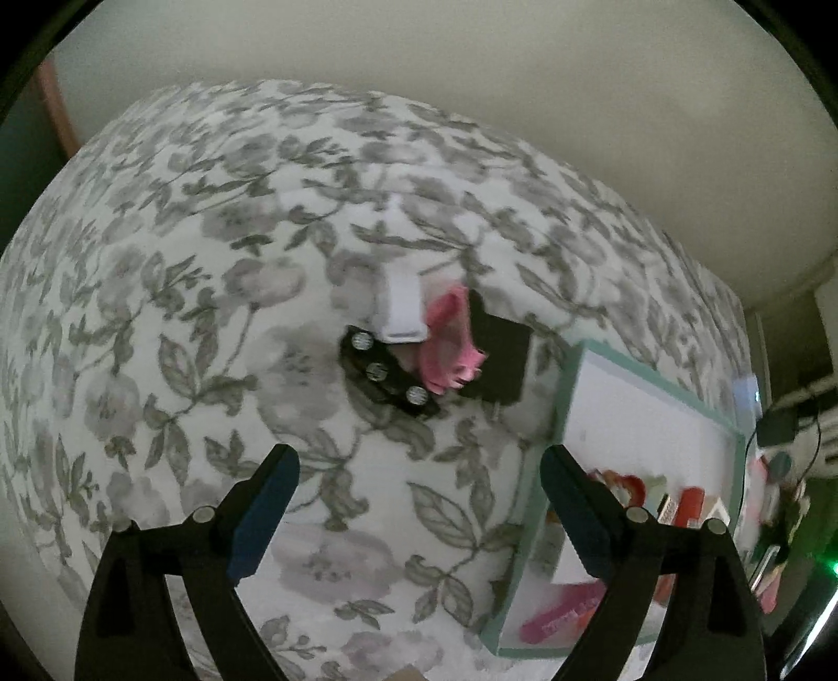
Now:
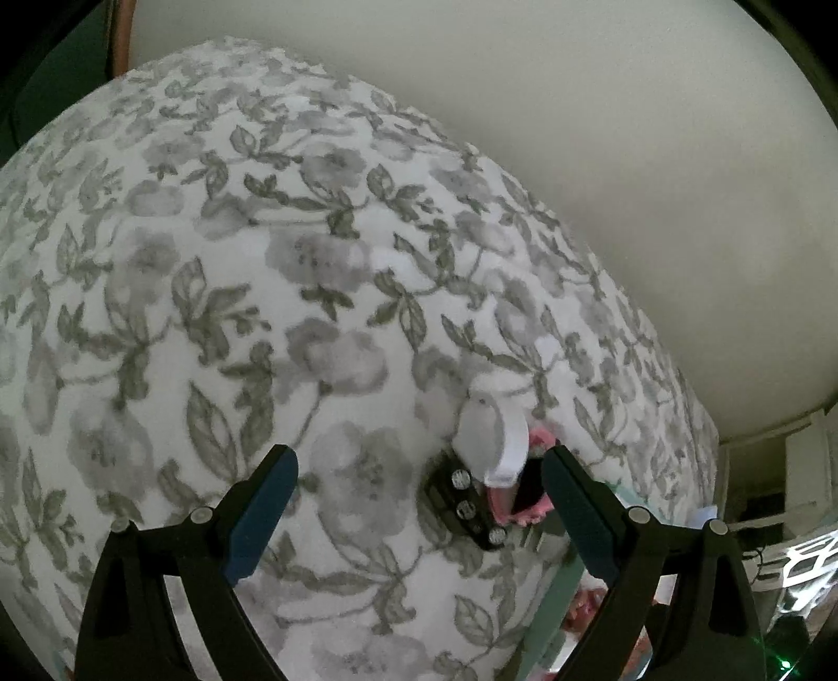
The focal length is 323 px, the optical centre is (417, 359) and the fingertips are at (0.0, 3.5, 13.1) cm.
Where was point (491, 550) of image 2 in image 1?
[424, 417]
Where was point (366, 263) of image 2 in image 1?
[278, 207]
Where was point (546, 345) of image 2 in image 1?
[466, 221]
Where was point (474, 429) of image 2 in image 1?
[381, 300]
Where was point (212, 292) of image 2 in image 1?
[168, 269]
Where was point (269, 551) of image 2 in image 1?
[222, 449]
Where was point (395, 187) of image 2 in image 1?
[303, 146]
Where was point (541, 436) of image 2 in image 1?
[454, 291]
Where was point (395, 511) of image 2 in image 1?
[326, 395]
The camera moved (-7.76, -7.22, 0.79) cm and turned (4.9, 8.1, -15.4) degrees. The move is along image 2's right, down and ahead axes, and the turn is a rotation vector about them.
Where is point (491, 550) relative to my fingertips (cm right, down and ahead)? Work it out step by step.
In image 1: (424, 417)
Lens distortion: too large to triangulate
Depth ≈ 16.4 cm
Right of the camera ≈ 4.4 cm
Down from the camera ≈ 11.4 cm
From the fingertips = (right, down, depth) - fingertips = (4.4, 11.4, 16.4) - (0.0, 3.5, 13.1) = (4.4, 7.9, 3.3) cm
Between the fingers? no
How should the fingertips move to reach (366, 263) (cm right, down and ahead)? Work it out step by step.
In image 1: (278, 207)
Lens distortion: too large to triangulate
Depth ≈ 21.8 cm
Right of the camera ≈ -3.6 cm
Down from the camera ≈ -6.8 cm
From the fingertips = (right, down, depth) - fingertips = (-3.6, -6.8, 21.8) - (0.0, 3.5, 13.1) = (-3.6, -10.3, 8.7) cm
Between the fingers? no
